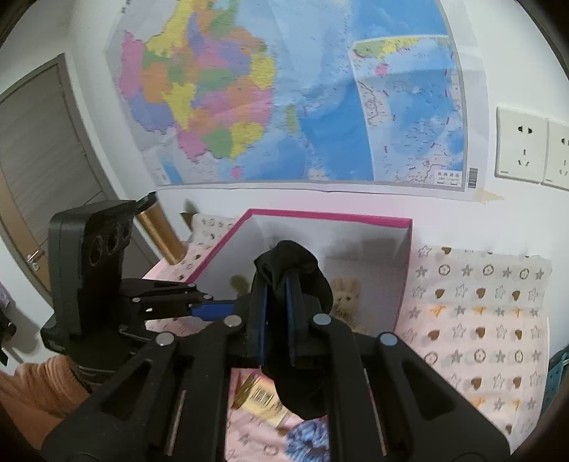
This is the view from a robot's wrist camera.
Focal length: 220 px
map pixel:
(285,89)
